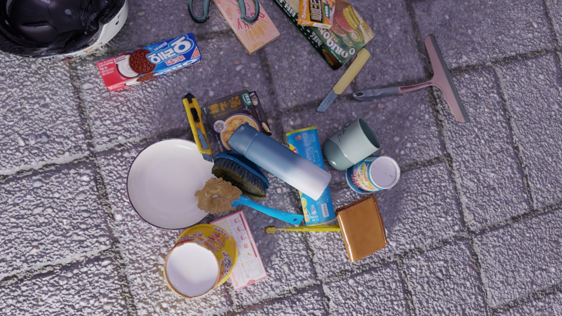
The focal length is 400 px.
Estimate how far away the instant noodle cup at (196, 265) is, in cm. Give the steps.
Edge pixels: (165, 260), (236, 260)
Physical span parallel to the image plane ≈ 14.3 cm
Span in pixels = 236 - 165 = 71 px
Depth = focal length × physical span / span in pixels = 400 × 14.3 / 71 = 80.6 cm
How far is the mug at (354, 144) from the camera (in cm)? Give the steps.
Edge pixels: (326, 160), (373, 130)
Physical span parallel to the image plane ≈ 12.4 cm
Span in pixels = √((373 - 326)² + (160 - 130)²) = 56 px
Depth = focal length × physical span / span in pixels = 400 × 12.4 / 56 = 88.6 cm
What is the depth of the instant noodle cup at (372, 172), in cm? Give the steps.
Edge pixels: (346, 181), (399, 167)
Physical span parallel to the image plane ≈ 12.3 cm
Span in pixels = √((399 - 346)² + (181 - 167)²) = 55 px
Depth = focal length × physical span / span in pixels = 400 × 12.3 / 55 = 89.5 cm
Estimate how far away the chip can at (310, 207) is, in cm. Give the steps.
Edge pixels: (300, 128), (320, 224)
Physical span parallel to the image plane ≈ 21.7 cm
Span in pixels = √((320 - 300)² + (224 - 128)²) = 98 px
Depth = focal length × physical span / span in pixels = 400 × 21.7 / 98 = 88.6 cm
